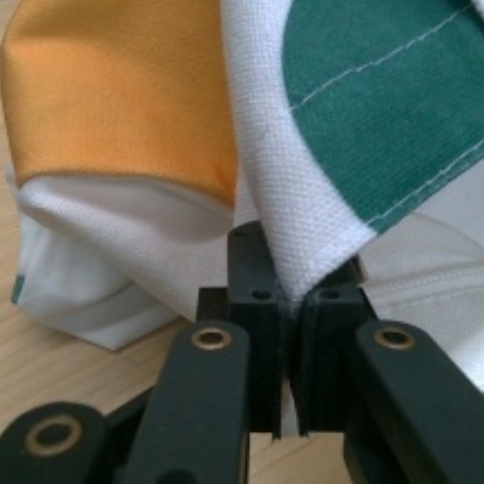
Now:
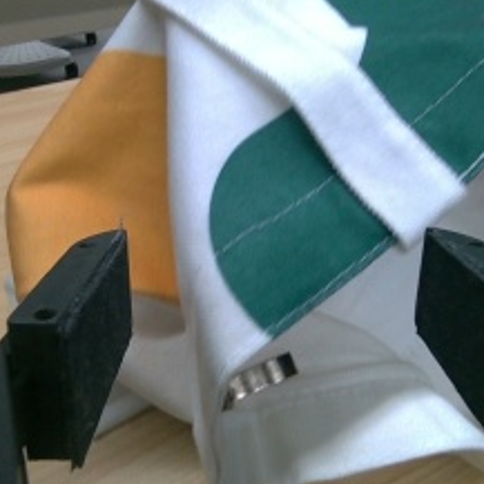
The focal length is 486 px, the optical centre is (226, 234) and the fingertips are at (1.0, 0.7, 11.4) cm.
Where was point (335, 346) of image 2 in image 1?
[415, 245]
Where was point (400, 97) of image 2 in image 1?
out of view
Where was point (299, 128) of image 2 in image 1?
out of view
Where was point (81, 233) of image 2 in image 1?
[96, 102]
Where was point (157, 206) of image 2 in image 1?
[191, 73]
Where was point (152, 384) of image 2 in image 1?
[184, 294]
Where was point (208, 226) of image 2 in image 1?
[281, 67]
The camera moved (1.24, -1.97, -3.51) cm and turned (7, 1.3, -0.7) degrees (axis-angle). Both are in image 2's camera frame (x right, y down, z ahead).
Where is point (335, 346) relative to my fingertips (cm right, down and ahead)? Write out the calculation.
In image 1: (415, 245)
Lens distortion: small
Corrected for the turn = (415, 245) rotated by (-7, -1.3, 0.7) degrees = (404, 307)
Shift in x = 404 - 335 = 69 px
Pixels from centre = 404 - 226 = 178 px
Depth = (focal length · move right - pixels from centre · move ahead) / shift = (486 · 1.24 - 178 · (-3.51)) / 69 = (602.64 - (-624.78)) / 69 = 1227.42 / 69 = 17.8 cm
Right of the camera = (x - centre x) · depth / focal length = (335 - 226) · 17.8 / 486 = 4.0 cm
Down from the camera = (y - centre y) · depth / focal length = (346 - 234) · 17.8 / 486 = 4.1 cm
Offset = (right, down, depth) - fingertips = (4.0, 4.1, 17.8) - (1.0, 0.7, 11.4) = (3.0, 3.4, 6.4) cm
Would the fingertips close on that exact spot? no
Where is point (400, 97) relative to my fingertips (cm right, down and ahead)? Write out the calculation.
In image 1: out of view, so can't triangulate
Depth ≈ 14.2 cm
Right of the camera = (x - centre x) · depth / focal length = (400 - 226) · 14.2 / 486 = 5.1 cm
Down from the camera = (y - centre y) · depth / focal length = (97 - 234) · 14.2 / 486 = -4.0 cm
Offset = (right, down, depth) - fingertips = (5.1, -4.0, 14.2) - (1.0, 0.7, 11.4) = (4.1, -4.7, 2.8) cm
Would the fingertips close on that exact spot? no
